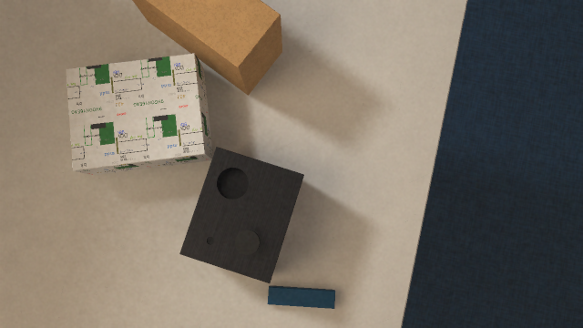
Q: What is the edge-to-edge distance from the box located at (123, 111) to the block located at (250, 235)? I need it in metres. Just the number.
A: 0.014
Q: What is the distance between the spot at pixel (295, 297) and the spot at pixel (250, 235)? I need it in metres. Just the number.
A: 0.124
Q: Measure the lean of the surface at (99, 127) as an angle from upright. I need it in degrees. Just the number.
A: 90
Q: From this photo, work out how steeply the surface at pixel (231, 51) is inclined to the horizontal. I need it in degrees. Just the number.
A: 0
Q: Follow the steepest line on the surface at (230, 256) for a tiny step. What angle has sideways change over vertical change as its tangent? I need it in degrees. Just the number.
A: 90
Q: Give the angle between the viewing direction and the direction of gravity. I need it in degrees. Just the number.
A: 7
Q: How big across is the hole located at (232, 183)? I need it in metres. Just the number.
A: 0.038
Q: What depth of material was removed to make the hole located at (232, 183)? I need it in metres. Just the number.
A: 0.029
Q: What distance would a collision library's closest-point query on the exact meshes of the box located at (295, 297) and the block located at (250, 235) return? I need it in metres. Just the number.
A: 0.014
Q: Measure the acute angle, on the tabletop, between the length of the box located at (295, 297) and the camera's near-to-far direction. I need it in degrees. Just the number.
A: 86
